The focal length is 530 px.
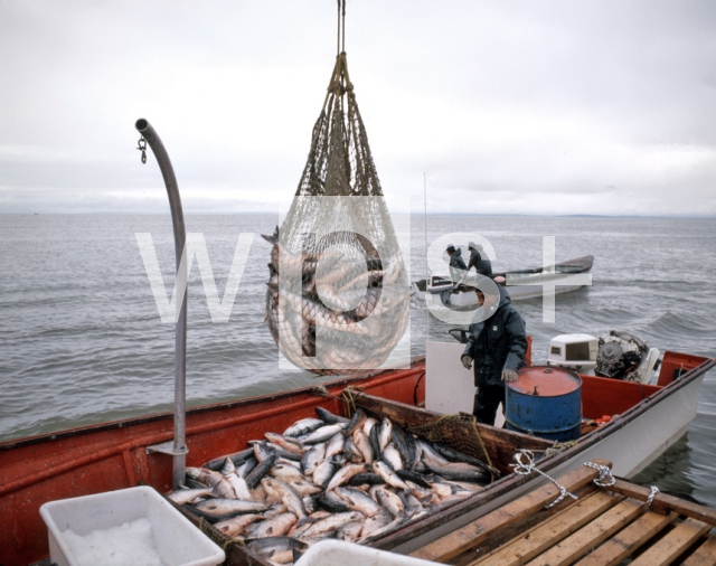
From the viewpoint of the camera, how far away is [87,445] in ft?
15.4

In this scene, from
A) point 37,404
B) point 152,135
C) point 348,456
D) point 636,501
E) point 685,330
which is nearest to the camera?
point 152,135

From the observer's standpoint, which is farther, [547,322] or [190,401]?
[547,322]

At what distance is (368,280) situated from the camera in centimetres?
423

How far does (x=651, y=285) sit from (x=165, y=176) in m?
34.4

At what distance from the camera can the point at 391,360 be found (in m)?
14.1

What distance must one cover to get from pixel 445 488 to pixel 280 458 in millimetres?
1552

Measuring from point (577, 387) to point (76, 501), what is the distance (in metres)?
4.28

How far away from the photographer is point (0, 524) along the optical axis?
3.71m

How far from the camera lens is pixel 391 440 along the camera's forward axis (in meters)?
5.28

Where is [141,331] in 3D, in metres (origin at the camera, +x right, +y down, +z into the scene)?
(-6.98, 1.57, 17.19)

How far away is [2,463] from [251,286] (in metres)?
25.5

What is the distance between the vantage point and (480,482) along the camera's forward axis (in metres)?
4.76

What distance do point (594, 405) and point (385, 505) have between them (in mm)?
4175

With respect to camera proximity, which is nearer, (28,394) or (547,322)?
(28,394)

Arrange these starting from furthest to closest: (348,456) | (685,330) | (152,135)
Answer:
(685,330), (348,456), (152,135)

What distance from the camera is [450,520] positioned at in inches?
142

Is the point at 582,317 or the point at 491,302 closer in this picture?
the point at 491,302

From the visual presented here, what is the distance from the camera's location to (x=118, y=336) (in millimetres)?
16438

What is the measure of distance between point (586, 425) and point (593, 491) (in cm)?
225

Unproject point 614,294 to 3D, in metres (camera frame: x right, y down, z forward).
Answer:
(13.59, 0.62, 28.20)

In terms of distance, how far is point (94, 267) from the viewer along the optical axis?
3419 centimetres

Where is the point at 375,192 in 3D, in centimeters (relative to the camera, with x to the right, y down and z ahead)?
(15, -77, 453)
